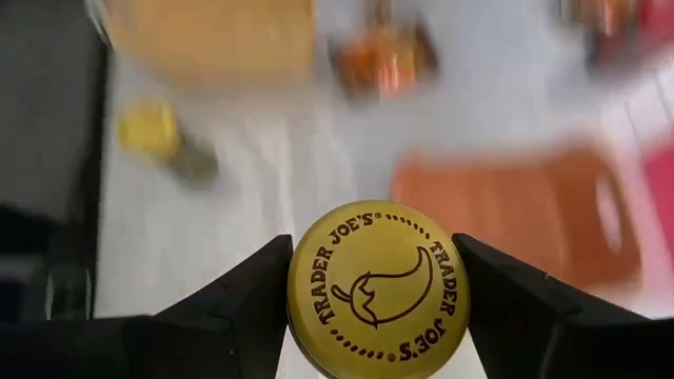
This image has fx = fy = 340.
- Please tell me the depth of point (583, 284) as seen from the camera. [cm] Use a full sentence.
- Judging by eye, point (583, 284) is 29.4 centimetres from the camera.
- Compute the depth of point (458, 181) in camera coordinates. [cm] Use a full sentence.
- The distance between the camera and point (458, 181) comes out to 37.5 centimetres.
- Compute the depth of the round yellow-topped tin located at (379, 287) in camera coordinates. [cm] Use a full sentence.
- The distance between the lens and the round yellow-topped tin located at (379, 287) is 9.0 centimetres.
- Could you estimate how far point (209, 148) is from the camera (cm)? Use a full sentence.
- Point (209, 148) sits 37.0 centimetres from the camera.
- Point (656, 180) — depth (cm)? Use a full sentence.
- Point (656, 180) appears at a camera distance of 37.2 centimetres.
- Could you work out the distance between point (583, 284) and the round yellow-topped tin located at (379, 287) (cm)? Use a full sentence.
- Point (583, 284) and the round yellow-topped tin located at (379, 287) are 29.0 centimetres apart.
- Give me the depth of point (280, 278). [cm] Use a full sentence.
- Point (280, 278) has a depth from the camera of 8.4 centimetres.
